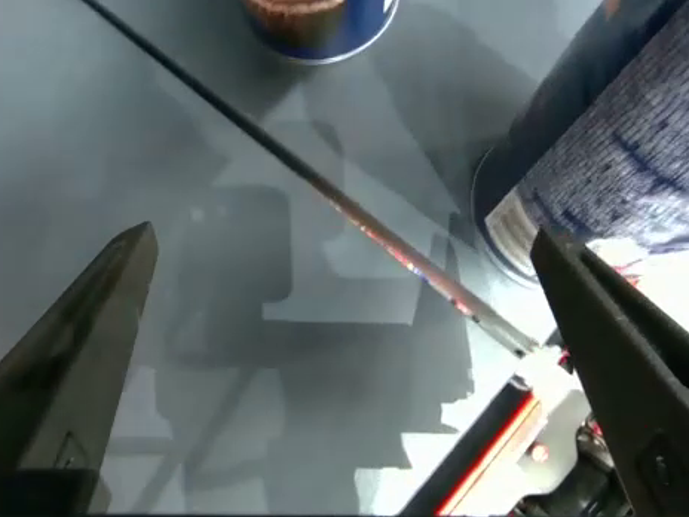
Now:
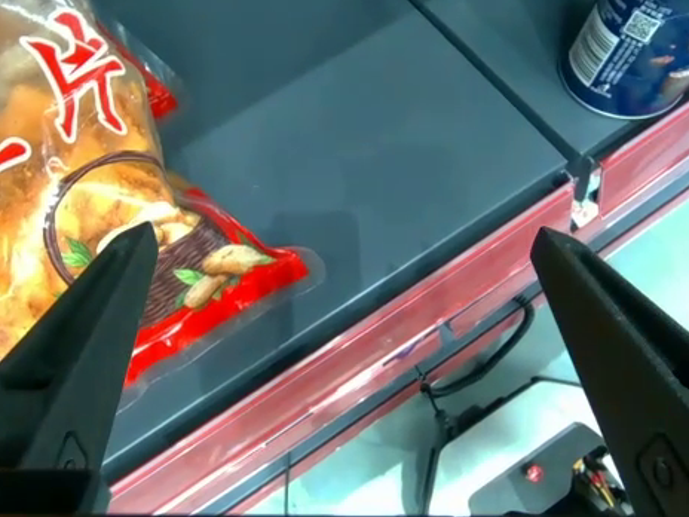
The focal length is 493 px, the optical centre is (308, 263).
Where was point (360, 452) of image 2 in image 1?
hidden
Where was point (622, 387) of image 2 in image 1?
on the gripper
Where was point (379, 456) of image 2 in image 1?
hidden
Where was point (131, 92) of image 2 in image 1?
out of view
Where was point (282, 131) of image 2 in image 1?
hidden
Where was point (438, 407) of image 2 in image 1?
hidden
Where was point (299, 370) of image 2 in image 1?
out of view
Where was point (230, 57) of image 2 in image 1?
out of view
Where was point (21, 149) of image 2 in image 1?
out of view
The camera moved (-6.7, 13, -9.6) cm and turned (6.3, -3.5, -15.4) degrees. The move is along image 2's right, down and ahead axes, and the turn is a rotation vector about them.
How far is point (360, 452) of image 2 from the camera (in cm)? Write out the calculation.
In image 1: hidden, so can't triangulate
Depth by eye ≈ 98.9 cm
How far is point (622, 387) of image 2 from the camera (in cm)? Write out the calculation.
In image 1: it moves with the camera, so can't triangulate
Depth by eye ≈ 9.3 cm
